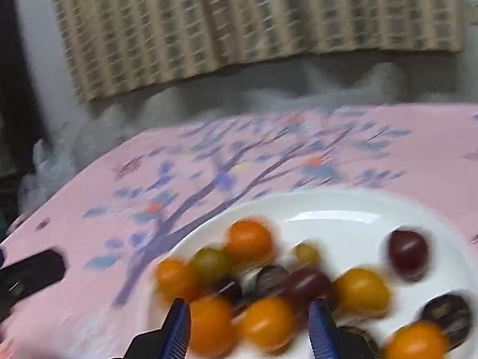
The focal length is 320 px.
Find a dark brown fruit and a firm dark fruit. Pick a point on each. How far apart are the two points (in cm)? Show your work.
Dark brown fruit: at (305, 285), depth: about 20.3 cm
Firm dark fruit: at (407, 249), depth: about 22.3 cm
Offset across the image: about 8.5 cm
Depth offset = 22.3 - 20.3 = 2.0 cm
Distance = sqrt(offset across the image^2 + depth offset^2) = sqrt(8.5^2 + 2.0^2) = 8.7 cm
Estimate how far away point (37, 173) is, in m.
1.171
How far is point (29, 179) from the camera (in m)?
1.085
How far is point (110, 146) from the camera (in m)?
1.239
